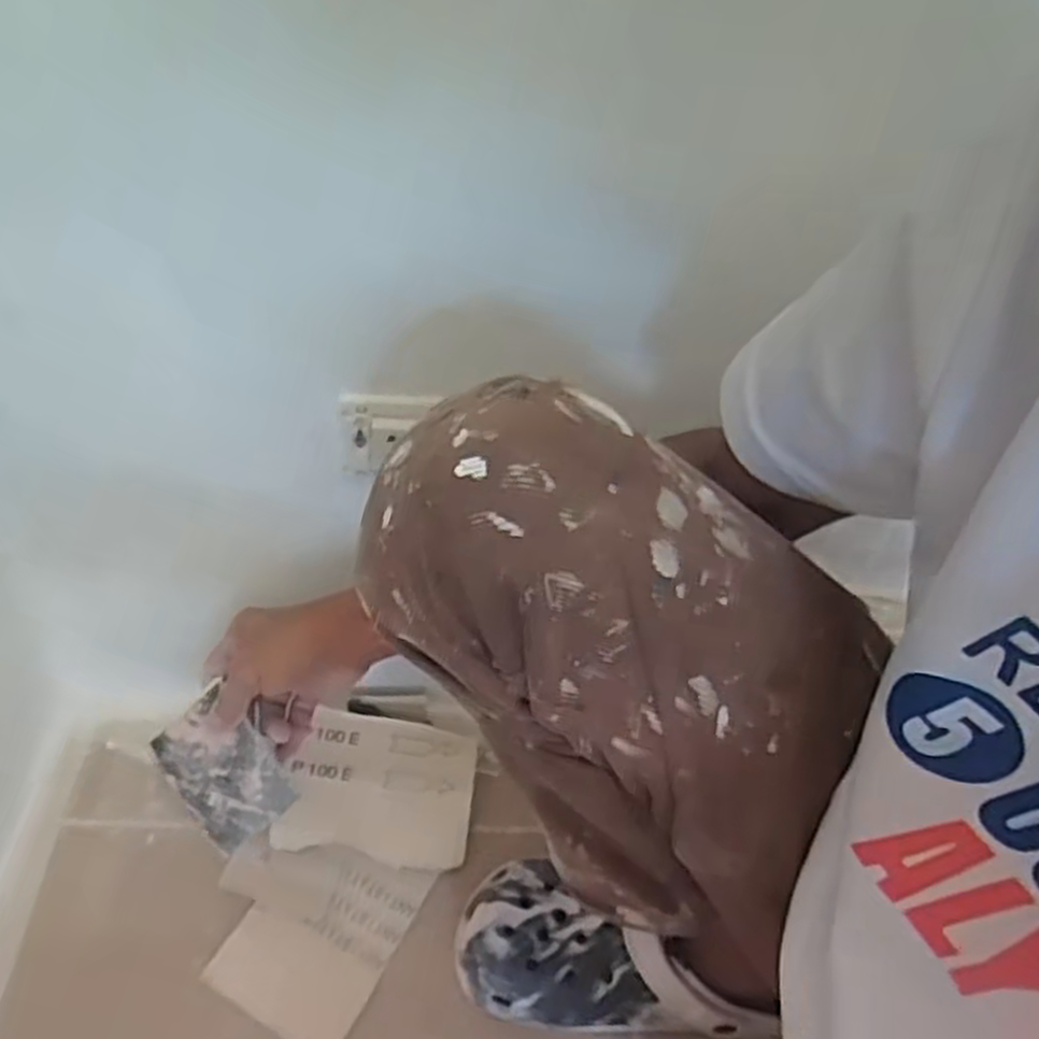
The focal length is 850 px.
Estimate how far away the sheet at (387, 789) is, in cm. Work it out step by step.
Opposite edges: (285, 769), (474, 797)
Real size ≈ 14.9 cm
Apparent size = sqrt((474 - 285)^2 + (797 - 769)^2) = 191 px
Depth = focal length * real size / apparent size = 850 * 14.9 / 191 = 66.3 cm
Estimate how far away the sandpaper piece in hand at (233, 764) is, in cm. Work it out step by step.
Opposite edges: (188, 709), (272, 825)
Real size ≈ 9.9 cm
Apparent size = sqrt((272 - 188)^2 + (825 - 709)^2) = 143 px
Depth = focal length * real size / apparent size = 850 * 9.9 / 143 = 58.8 cm
